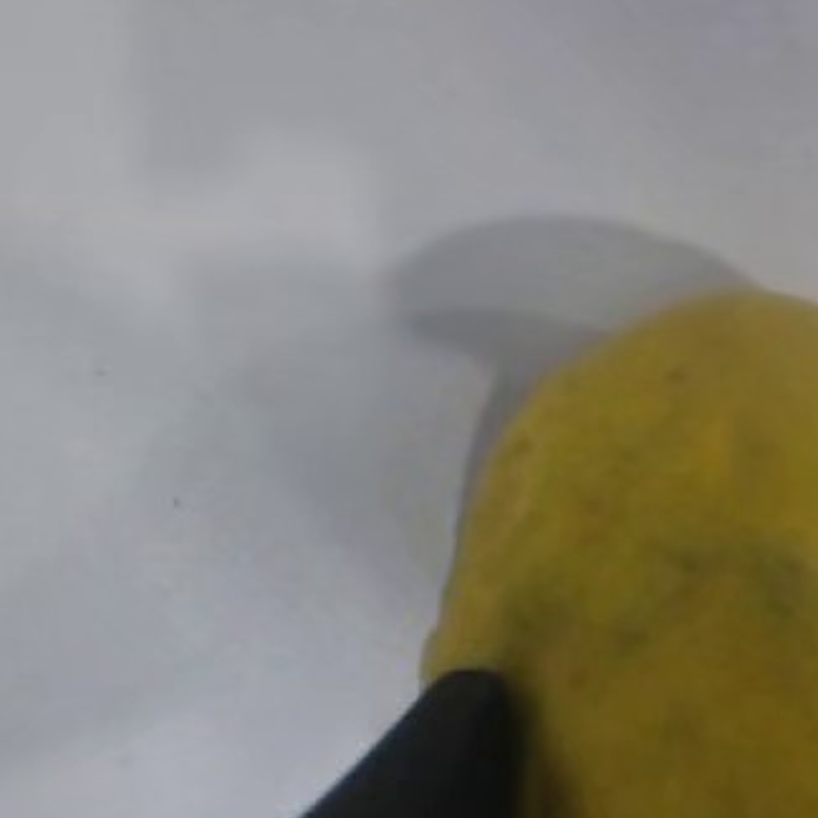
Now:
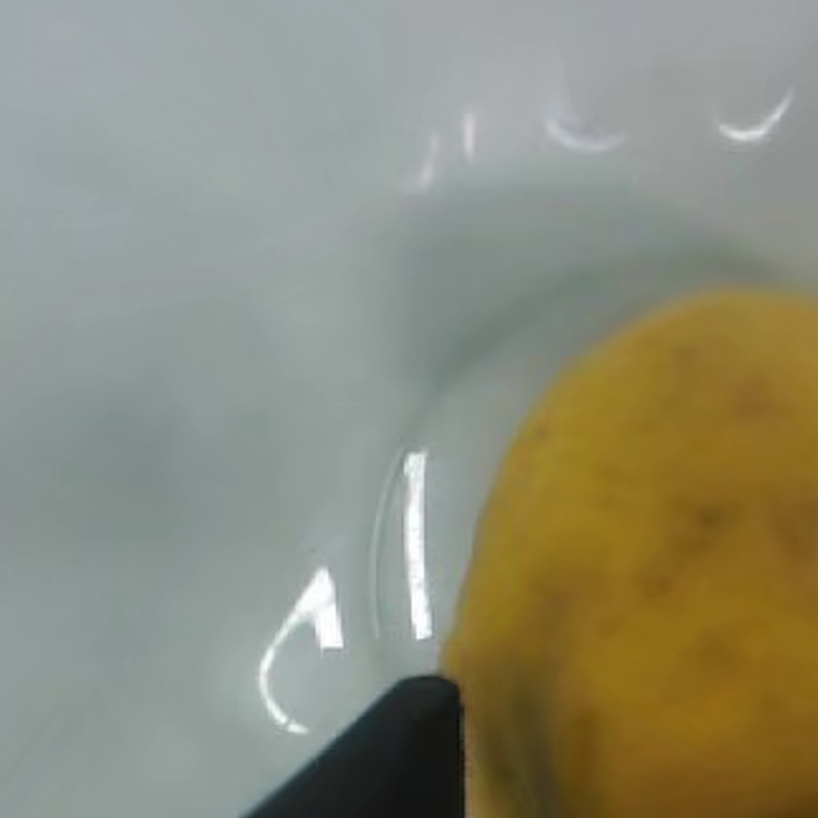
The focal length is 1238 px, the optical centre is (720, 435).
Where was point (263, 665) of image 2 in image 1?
out of view
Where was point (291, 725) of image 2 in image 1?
out of view
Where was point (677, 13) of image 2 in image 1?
out of view
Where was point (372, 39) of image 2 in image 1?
out of view
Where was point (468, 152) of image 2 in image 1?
out of view
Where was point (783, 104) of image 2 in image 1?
out of view
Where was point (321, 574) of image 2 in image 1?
out of view
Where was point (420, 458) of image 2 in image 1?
out of view
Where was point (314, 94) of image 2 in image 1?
out of view
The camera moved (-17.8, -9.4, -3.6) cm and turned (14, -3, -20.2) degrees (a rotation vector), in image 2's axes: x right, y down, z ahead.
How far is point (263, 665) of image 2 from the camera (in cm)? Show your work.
In image 1: out of view, so can't triangulate
Estimated depth ≈ 17.1 cm
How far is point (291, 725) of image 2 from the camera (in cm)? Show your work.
In image 1: out of view, so can't triangulate
Estimated depth ≈ 17.3 cm
